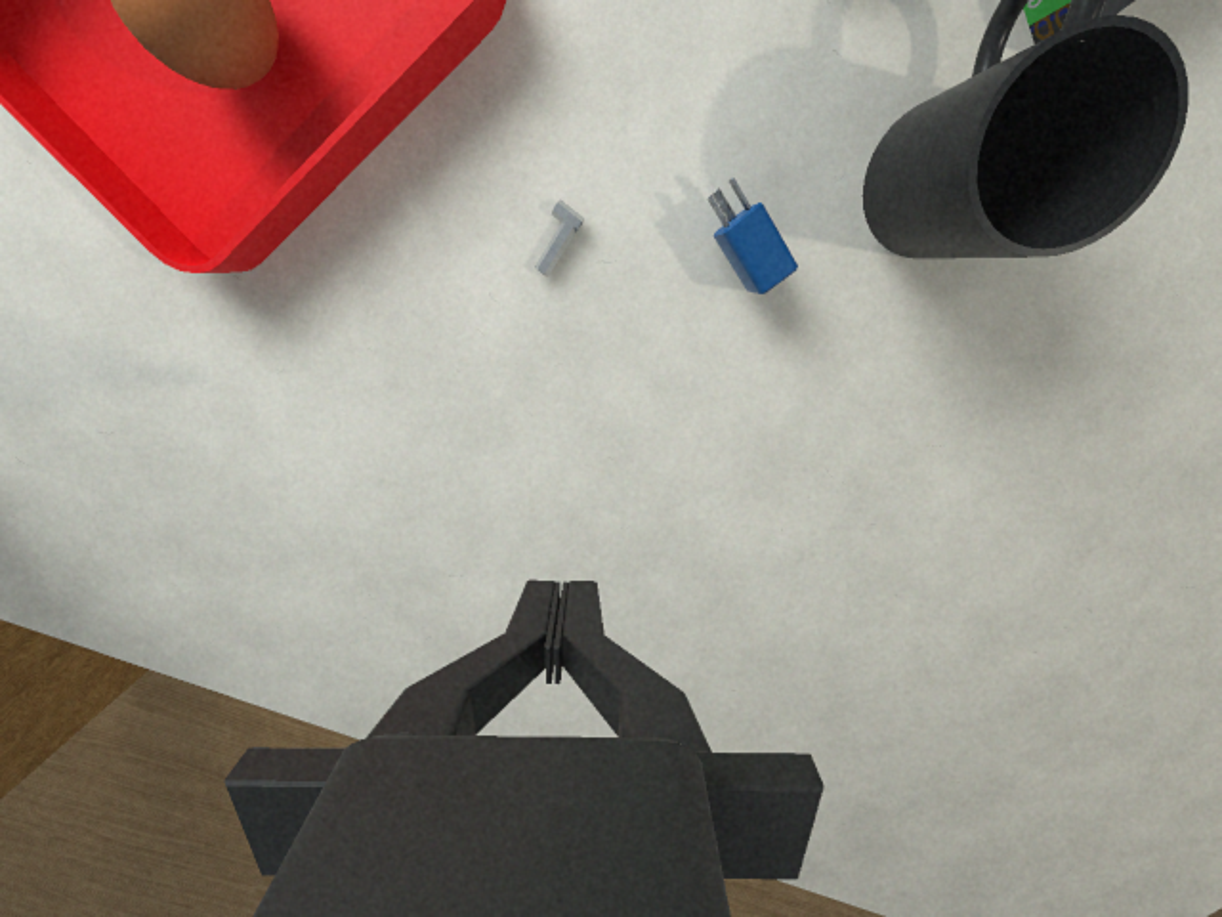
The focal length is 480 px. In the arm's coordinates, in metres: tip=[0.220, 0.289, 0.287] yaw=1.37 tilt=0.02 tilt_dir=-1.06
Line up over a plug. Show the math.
Plug: at (751, 243)
Going straight down, the gripper lands at: (592, 403)
Offset right in the image ≈ 0.079 m
Offset up in the image ≈ 0.093 m
Image right, in the arm's axes = (cos(yaw), sin(yaw)) = (cos(1.37), sin(1.37)) = (0.199, 0.980)
Image up, in the arm's axes = (-sin(yaw), cos(yaw)) = (-0.980, 0.199)
Move = offset right * image right + offset up * image up = 0.079 * (0.199, 0.980) + 0.093 * (-0.980, 0.199) = (-0.075, 0.096) m
New position = tip + move = (0.220, 0.289) + (-0.075, 0.096) = (0.145, 0.385) m
Length of the move = sqrt((-0.075)^2 + 0.096^2) = 0.122 m
Lined up already (within 0.02 m)? 0.122 >= 0.02, so no
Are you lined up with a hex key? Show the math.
Hex key: at (560, 235)
Going straight down, the gripper lands at: (592, 403)
Offset right in the image ≈ -0.017 m
Offset up in the image ≈ 0.095 m
Image right, in the arm's axes = (cos(yaw), sin(yaw)) = (cos(1.37), sin(1.37)) = (0.199, 0.980)
Image up, in the arm's axes = (-sin(yaw), cos(yaw)) = (-0.980, 0.199)
Move = offset right * image right + offset up * image up = -0.017 * (0.199, 0.980) + 0.095 * (-0.980, 0.199) = (-0.096, 0.002) m
New position = tip + move = (0.220, 0.289) + (-0.096, 0.002) = (0.124, 0.291) m
Length of the move = sqrt((-0.096)^2 + 0.002^2) = 0.096 m
Lined up (within 0.02 m)? 0.096 >= 0.02, so no
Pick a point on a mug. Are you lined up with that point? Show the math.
Mug: at (1035, 146)
Going straight down, the gripper lands at: (592, 403)
Offset right in the image ≈ 0.213 m
Offset up in the image ≈ 0.139 m
Image right, in the arm's axes = (cos(yaw), sin(yaw)) = (cos(1.37), sin(1.37)) = (0.199, 0.980)
Image up, in the arm's axes = (-sin(yaw), cos(yaw)) = (-0.980, 0.199)
Move = offset right * image right + offset up * image up = 0.213 * (0.199, 0.980) + 0.139 * (-0.980, 0.199) = (-0.094, 0.236) m
New position = tip + move = (0.220, 0.289) + (-0.094, 0.236) = (0.126, 0.525) m
Length of the move = sqrt((-0.094)^2 + 0.236^2) = 0.254 m
Lined up (within 0.02 m)? 0.254 >= 0.02, so no
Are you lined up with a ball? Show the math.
Ball: at (207, 37)
Going straight down, the gripper lands at: (592, 403)
Offset right in the image ≈ -0.154 m
Offset up in the image ≈ 0.163 m
Image right, in the arm's axes = (cos(yaw), sin(yaw)) = (cos(1.37), sin(1.37)) = (0.199, 0.980)
Image up, in the arm's axes = (-sin(yaw), cos(yaw)) = (-0.980, 0.199)
Move = offset right * image right + offset up * image up = -0.154 * (0.199, 0.980) + 0.163 * (-0.980, 0.199) = (-0.190, -0.118) m
New position = tip + move = (0.220, 0.289) + (-0.190, -0.118) = (0.030, 0.171) m
Length of the move = sqrt((-0.190)^2 + (-0.118)^2) = 0.224 m
Lined up (within 0.02 m)? 0.224 >= 0.02, so no
